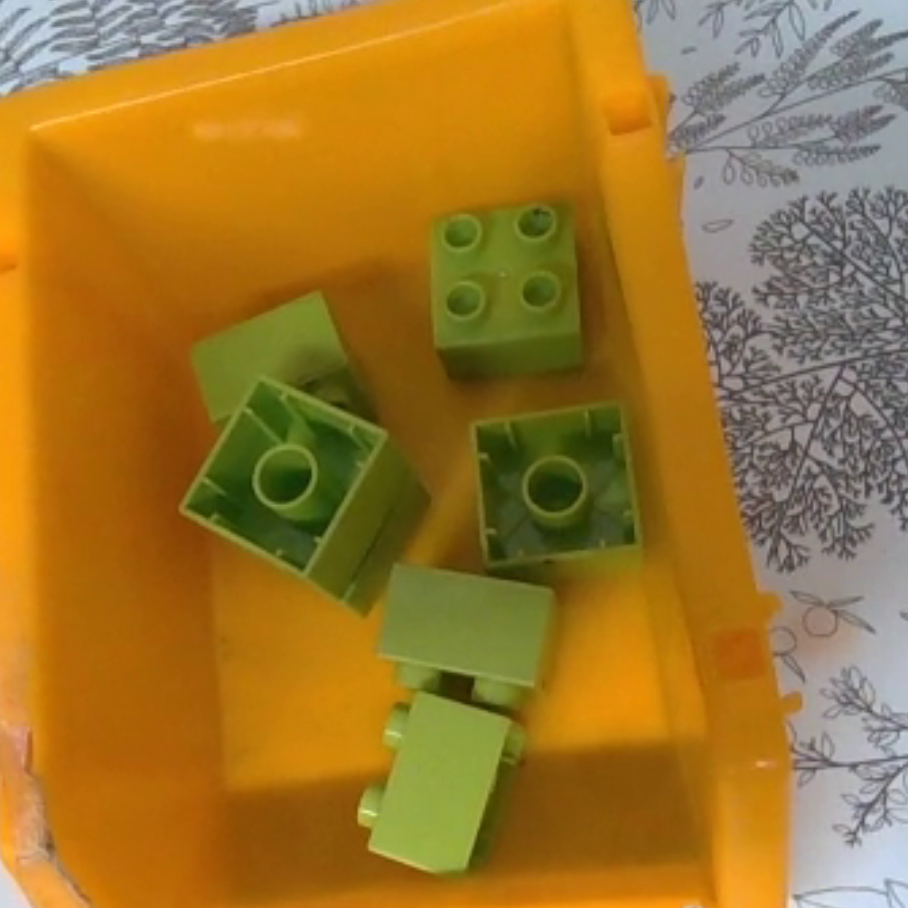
Query: Planning a pinch grasp: is the light green lego at (508, 315) narrower than the 0.49 inches finger gap? (yes/no)
Result: No.
Query: How far apart, point to point, are the orange-yellow bin at (193, 700) and the light green lego at (508, 315), in inches? Roughly is fine.
Result: Roughly 4 inches.
